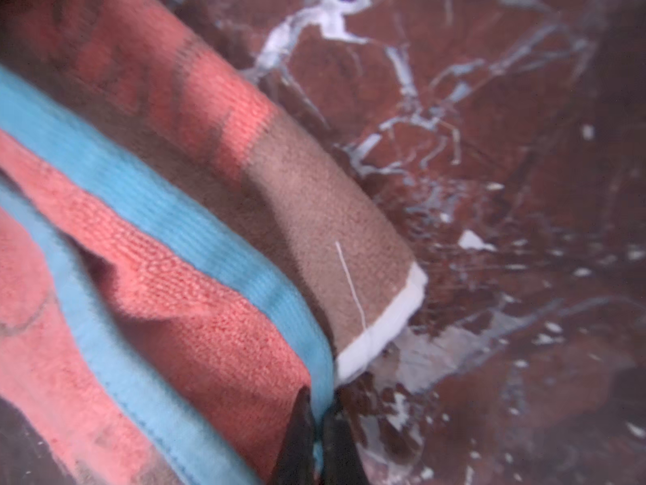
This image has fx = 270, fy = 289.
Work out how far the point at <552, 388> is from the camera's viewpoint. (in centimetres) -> I'd estimate 8.3 centimetres.
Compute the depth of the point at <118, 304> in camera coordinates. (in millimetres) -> Around 67 millimetres.
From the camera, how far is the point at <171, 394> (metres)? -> Close to 0.071 metres.
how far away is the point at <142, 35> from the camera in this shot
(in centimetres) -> Maybe 8.0 centimetres.
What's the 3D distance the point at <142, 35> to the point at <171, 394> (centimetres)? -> Best guess: 9.7 centimetres.
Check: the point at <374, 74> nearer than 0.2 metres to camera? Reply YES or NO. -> YES
